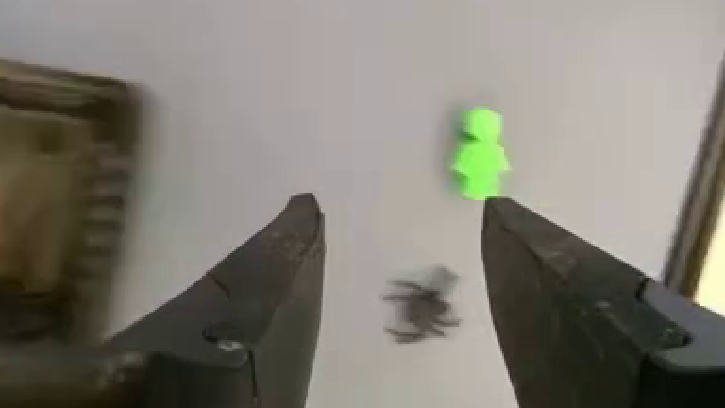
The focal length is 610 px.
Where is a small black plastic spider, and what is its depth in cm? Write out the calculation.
Pixel: (418, 297)
Endpoints: (420, 282), (426, 338)
Span in the image = √((426 − 420)² + (338 − 282)²) = 56 px
Physical span ≈ 2.3 cm
Depth = focal length × physical span / span in the image = 610 × 2.3 / 56 = 25.1 cm
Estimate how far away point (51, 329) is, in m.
0.19
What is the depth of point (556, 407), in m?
0.07
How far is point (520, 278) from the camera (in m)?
0.08
